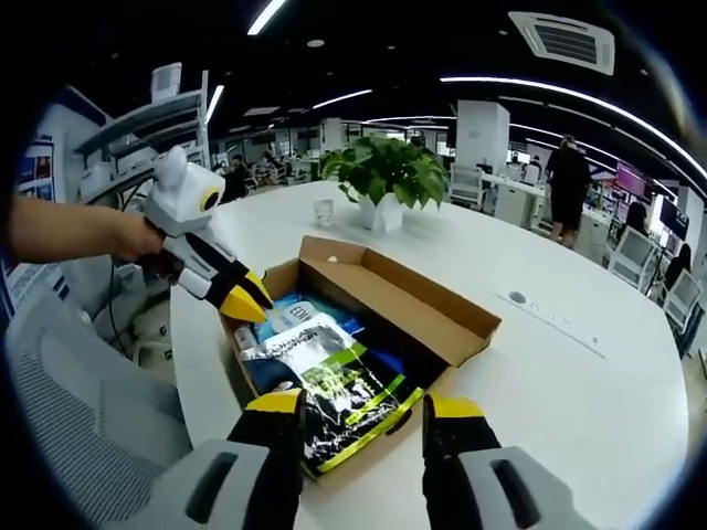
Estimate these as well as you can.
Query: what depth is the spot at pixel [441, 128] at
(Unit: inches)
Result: about 197.2 in
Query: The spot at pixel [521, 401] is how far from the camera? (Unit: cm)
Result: about 23.0 cm
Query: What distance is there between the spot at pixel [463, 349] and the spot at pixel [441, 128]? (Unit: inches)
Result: about 264.3 in
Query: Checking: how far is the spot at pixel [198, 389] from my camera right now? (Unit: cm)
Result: about 25.1 cm
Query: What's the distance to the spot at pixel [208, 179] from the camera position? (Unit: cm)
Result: about 17.1 cm
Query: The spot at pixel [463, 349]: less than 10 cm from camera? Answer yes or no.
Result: no
